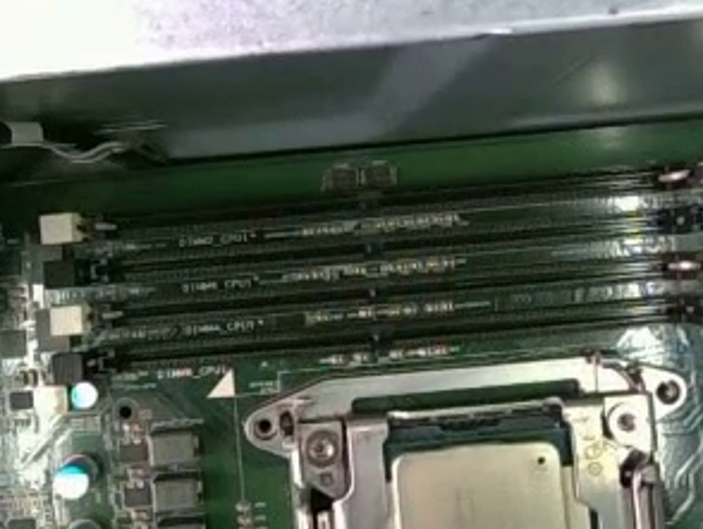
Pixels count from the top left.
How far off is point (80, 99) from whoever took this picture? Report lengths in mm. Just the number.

159

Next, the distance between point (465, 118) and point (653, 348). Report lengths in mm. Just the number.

76

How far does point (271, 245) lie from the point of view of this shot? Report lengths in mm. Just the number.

221

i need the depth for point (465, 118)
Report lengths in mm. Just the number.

197

